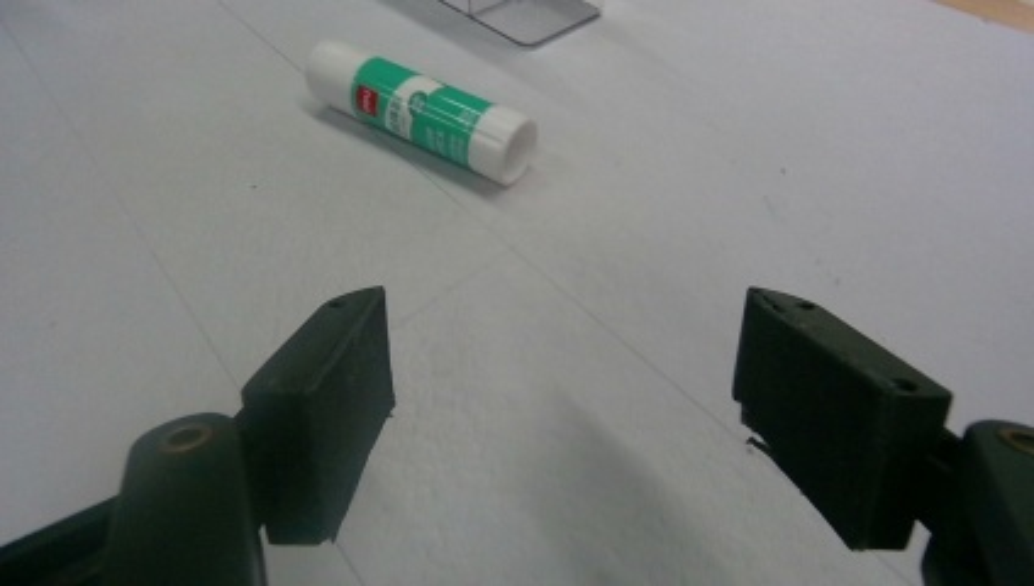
width of the glue stick in scene (cm): 2.3
